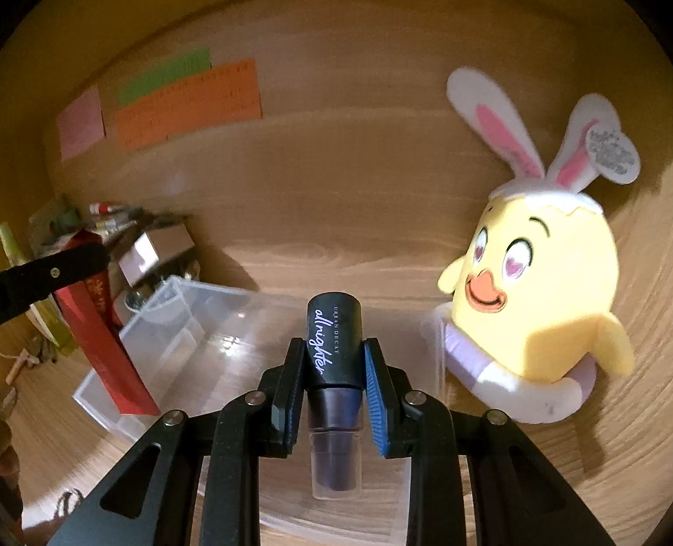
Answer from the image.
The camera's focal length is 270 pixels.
[request] Now determine: pixel 326,433 or pixel 423,67, which is farther from the camera? Tell me briefly.
[reply] Pixel 423,67 is more distant.
[request] Measure the straight-line distance from pixel 326,433 to pixel 356,421. Tell me briefly.
[reply] My estimate is 0.012 metres.
[request] What's the range from the camera to pixel 461,378? Tell me briefly.
[reply] Looks like 0.156 metres.
[request] How much farther than pixel 356,421 is pixel 357,211 from the camera? Tell me briefly.
[reply] Just about 0.173 metres.
[request] ok so pixel 102,268 and pixel 245,139, which one is further away from the camera in this shot
Tell me briefly.
[reply] pixel 245,139
[request] Between pixel 357,211 and pixel 245,139, how far is it? Tell me briefly.
[reply] 0.135 metres
